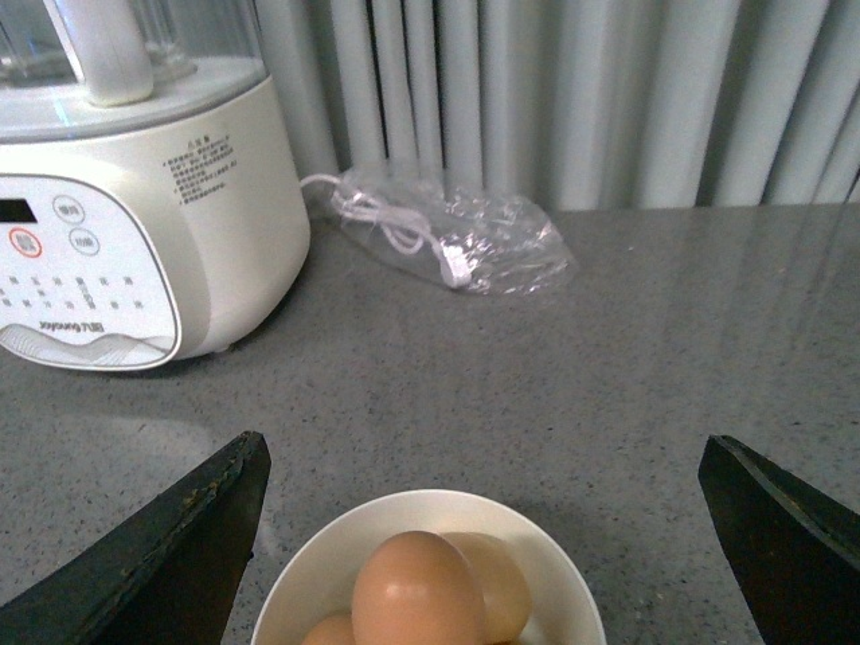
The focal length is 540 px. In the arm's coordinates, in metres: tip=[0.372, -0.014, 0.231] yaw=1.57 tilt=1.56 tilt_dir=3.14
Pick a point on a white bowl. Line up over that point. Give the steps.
White bowl: at (558, 578)
Spot straight below the gripper: below the image
Gap right in the image ≈ 0.027 m
Gap up in the image ≈ 0.045 m
Image right, in the arm's axes = (cos(yaw), sin(yaw)) = (cos(1.57), sin(1.57)) = (0.001, 1.000)
Image up, in the arm's axes = (-sin(yaw), cos(yaw)) = (-1.000, 0.001)
Move = gap right · image right + gap up · image up = 0.027 · (0.001, 1.000) + 0.045 · (-1.000, 0.001) = (-0.045, 0.027) m
Target = tip + move = (0.372, -0.014) + (-0.045, 0.027) = (0.327, 0.013) m
Length of the move = √((-0.045)² + 0.027²) = 0.052 m
Lined up to begin with (within 0.02 m)? 0.052 ≥ 0.02, so no
